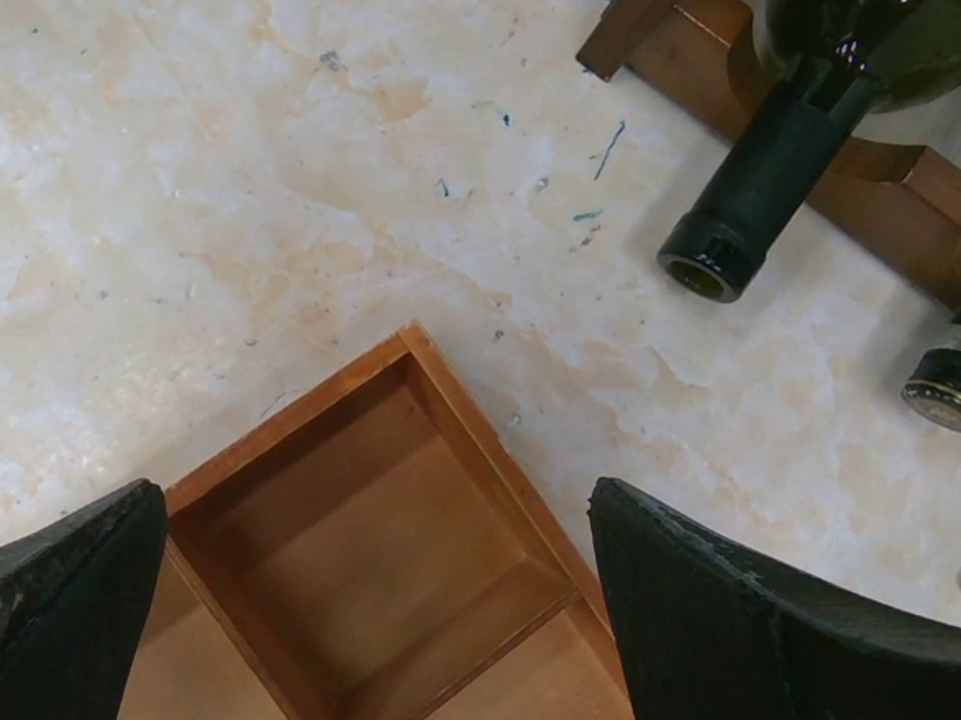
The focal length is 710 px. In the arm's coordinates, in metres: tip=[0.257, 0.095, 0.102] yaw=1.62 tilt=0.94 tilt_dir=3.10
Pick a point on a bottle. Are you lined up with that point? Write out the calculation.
Bottle: pixel (863, 56)
Going straight down, the gripper lands at: (347, 478)
Error right in the image ≈ 0.148 m
Error up in the image ≈ 0.128 m
Image right, in the arm's axes = (cos(yaw), sin(yaw)) = (cos(1.62), sin(1.62)) = (-0.049, 0.999)
Image up, in the arm's axes = (-sin(yaw), cos(yaw)) = (-0.999, -0.049)
Move = error right * image right + error up * image up = 0.148 * (-0.049, 0.999) + 0.128 * (-0.999, -0.049) = (-0.135, 0.142) m
Goal = tip + move = (0.257, 0.095) + (-0.135, 0.142) = (0.122, 0.237) m
Length of the move = sqrt((-0.135)^2 + 0.142^2) = 0.196 m
Lined up (within 0.02 m)? 0.196 >= 0.02, so no
